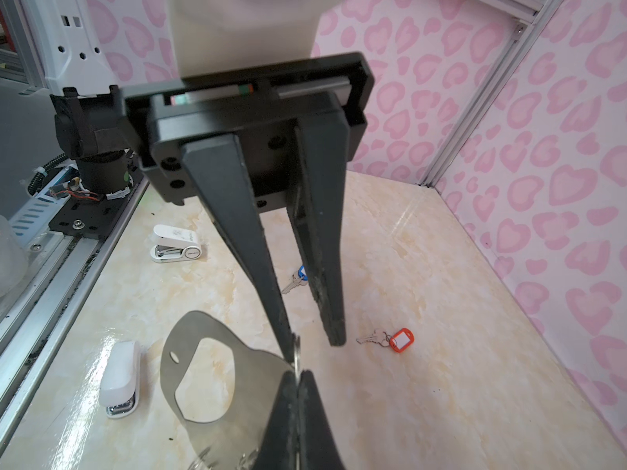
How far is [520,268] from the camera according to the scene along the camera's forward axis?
1.894 feet

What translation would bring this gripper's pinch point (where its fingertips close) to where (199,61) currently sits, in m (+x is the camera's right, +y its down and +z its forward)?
(-0.037, -0.113, 0.005)

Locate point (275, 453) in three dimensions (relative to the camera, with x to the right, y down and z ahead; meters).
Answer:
(-0.009, 0.047, 0.060)

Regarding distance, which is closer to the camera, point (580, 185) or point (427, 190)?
point (580, 185)

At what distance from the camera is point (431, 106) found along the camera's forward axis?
0.717 metres

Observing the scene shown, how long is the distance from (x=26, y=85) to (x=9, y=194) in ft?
1.181

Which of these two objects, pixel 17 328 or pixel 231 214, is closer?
pixel 231 214

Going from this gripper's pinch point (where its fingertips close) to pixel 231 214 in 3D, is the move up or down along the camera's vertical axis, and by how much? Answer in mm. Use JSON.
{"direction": "up", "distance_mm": 57}

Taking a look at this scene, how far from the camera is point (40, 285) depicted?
285 millimetres

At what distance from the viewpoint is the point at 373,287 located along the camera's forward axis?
0.447 metres

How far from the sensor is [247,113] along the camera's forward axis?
3.75 inches

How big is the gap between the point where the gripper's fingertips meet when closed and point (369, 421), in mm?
265

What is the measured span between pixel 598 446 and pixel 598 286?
0.220 metres

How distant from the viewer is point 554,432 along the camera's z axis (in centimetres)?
37.1

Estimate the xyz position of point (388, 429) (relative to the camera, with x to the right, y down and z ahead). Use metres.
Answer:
(0.083, 0.206, 0.304)

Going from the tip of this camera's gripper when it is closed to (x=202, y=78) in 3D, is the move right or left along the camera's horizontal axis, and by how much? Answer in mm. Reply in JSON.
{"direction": "left", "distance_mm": 36}

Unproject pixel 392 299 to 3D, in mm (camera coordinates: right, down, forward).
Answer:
(127, 99, 442)

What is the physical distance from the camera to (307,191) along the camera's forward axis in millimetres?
99

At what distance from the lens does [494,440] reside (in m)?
0.336

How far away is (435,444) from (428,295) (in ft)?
0.715

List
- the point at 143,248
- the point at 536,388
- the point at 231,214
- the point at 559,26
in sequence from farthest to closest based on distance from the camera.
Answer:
the point at 559,26 > the point at 536,388 > the point at 143,248 > the point at 231,214

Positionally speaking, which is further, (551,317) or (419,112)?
(419,112)

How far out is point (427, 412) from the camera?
1.090 feet

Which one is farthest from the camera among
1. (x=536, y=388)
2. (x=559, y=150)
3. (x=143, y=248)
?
(x=559, y=150)

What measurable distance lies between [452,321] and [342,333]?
0.423 metres

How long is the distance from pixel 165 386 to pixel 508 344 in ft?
1.671

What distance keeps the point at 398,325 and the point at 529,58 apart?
0.652 metres
